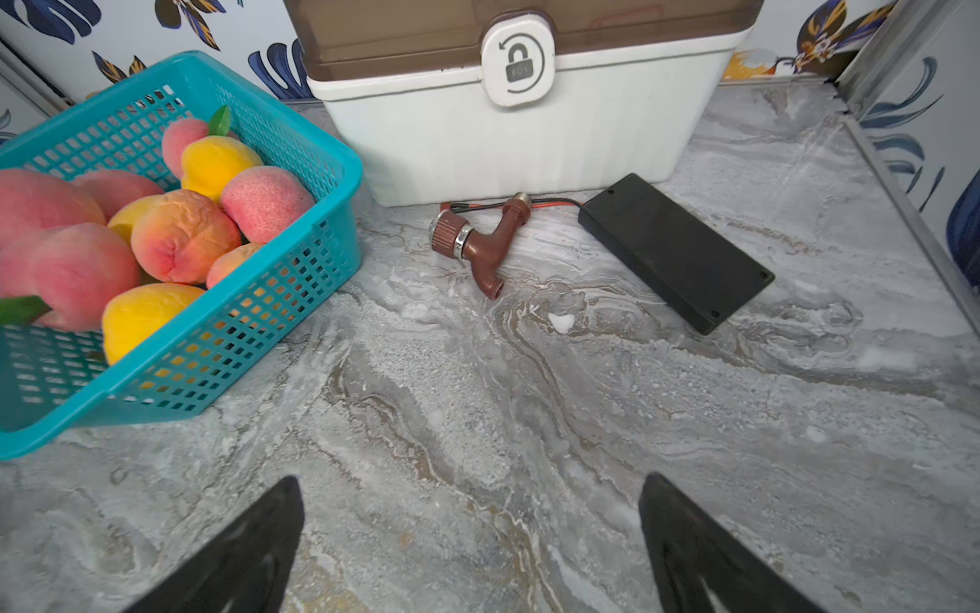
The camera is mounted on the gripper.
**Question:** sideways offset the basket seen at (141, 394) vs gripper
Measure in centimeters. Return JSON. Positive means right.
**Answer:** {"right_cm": -21.8}

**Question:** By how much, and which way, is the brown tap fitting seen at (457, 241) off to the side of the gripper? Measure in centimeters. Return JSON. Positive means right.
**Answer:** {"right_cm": -1.8}

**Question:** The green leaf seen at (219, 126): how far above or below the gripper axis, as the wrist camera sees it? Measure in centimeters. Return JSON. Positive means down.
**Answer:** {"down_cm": -7.9}

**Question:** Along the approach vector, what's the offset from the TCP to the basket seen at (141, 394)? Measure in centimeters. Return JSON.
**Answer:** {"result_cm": 10.9}

